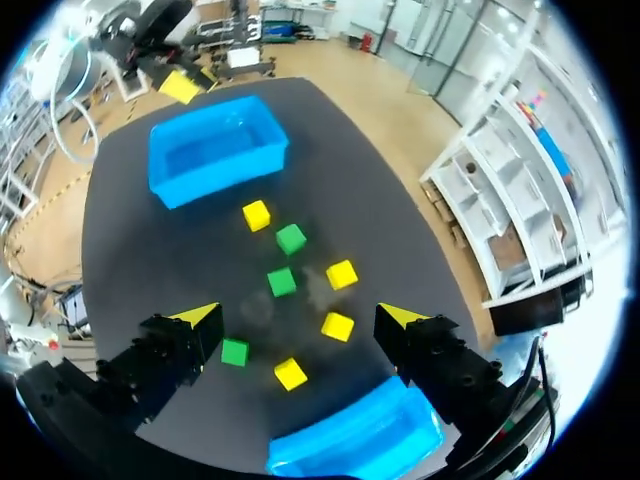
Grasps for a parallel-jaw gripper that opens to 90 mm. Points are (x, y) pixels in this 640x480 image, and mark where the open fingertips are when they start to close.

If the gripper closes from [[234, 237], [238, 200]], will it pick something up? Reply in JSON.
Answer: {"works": false, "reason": "slips"}

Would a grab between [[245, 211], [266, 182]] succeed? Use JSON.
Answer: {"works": false, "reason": "finger_hits_object"}

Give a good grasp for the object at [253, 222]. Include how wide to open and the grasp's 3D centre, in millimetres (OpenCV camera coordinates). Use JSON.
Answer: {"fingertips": [[241, 226], [272, 211]], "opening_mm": 53, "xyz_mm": [-76, -22, 315]}

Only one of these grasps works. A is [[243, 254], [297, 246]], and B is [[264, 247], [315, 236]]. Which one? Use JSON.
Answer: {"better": "B", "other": "finger_hits_object"}

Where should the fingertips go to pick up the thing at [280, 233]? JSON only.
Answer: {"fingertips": [[275, 251], [304, 233]]}

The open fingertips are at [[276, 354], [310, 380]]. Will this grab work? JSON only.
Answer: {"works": true}

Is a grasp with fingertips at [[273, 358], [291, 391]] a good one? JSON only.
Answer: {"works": true}

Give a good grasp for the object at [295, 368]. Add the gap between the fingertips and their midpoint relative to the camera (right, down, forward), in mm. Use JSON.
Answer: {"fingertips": [[273, 380], [306, 361]], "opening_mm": 51, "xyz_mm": [-23, 182, 236]}

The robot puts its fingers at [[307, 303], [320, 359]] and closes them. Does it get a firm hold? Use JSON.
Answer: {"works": false, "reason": "slips"}

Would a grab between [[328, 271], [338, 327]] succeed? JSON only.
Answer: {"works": false, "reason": "finger_hits_object"}

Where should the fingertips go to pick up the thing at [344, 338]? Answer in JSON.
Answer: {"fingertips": [[317, 318], [352, 333]]}

